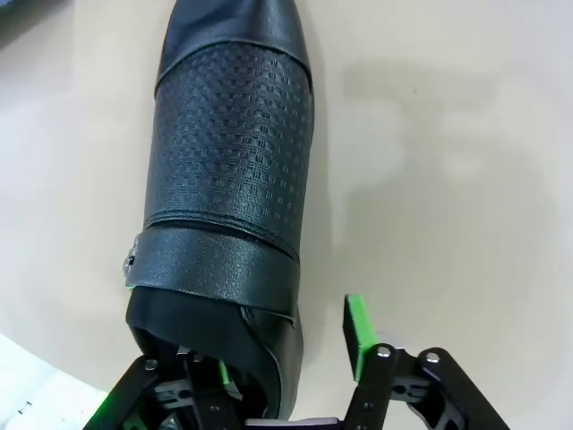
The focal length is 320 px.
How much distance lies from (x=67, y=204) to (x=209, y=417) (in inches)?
9.04

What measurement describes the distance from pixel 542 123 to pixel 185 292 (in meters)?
0.192

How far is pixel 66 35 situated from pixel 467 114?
0.279 meters

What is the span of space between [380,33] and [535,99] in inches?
3.66

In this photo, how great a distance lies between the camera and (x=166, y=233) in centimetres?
10.9

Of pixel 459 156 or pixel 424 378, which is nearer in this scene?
pixel 424 378

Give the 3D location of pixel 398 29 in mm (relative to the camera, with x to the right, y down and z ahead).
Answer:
(57, -98, 137)

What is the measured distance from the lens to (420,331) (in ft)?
0.617

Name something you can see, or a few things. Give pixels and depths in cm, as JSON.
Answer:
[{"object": "shoe", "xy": [232, 152], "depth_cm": 11.3}]

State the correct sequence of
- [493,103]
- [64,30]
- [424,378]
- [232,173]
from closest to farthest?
1. [424,378]
2. [232,173]
3. [493,103]
4. [64,30]

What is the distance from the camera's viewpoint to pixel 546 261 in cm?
15.3

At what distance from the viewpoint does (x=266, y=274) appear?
0.109 meters

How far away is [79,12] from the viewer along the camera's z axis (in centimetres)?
16.9

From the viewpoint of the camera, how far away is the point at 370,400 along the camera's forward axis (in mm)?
79

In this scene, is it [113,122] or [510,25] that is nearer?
[510,25]

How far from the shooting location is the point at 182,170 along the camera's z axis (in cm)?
11.4

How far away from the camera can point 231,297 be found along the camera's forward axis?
102mm

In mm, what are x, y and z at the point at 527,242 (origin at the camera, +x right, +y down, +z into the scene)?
(143, 12, 154)
